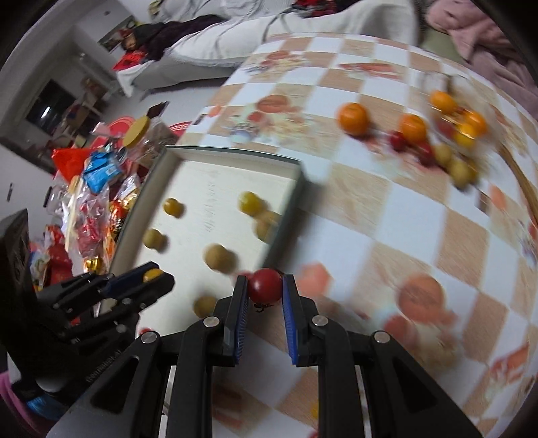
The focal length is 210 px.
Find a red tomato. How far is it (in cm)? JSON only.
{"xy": [265, 285], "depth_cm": 11.4}
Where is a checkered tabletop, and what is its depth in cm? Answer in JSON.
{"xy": [387, 216], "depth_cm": 16.6}
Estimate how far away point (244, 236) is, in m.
0.207
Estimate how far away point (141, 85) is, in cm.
155.4
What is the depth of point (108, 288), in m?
0.132
